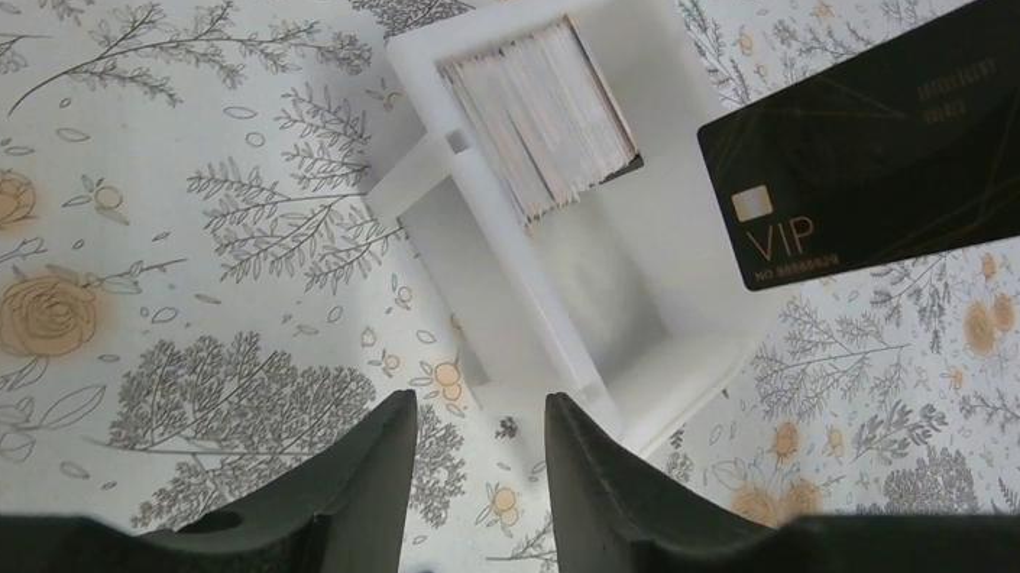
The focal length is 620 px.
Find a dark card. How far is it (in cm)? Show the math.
Position in the image: (877, 170)
Edge pixels: (876, 48), (932, 252)
Size in the image = √((932 - 876)² + (252 - 48)²) = 212 px
Real size ≈ 5.2 cm
Depth = focal length · real size / size in the image = 620 · 5.2 / 212 = 15.2 cm
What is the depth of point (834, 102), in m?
0.160
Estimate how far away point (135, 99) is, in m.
0.218
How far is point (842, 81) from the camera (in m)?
0.157
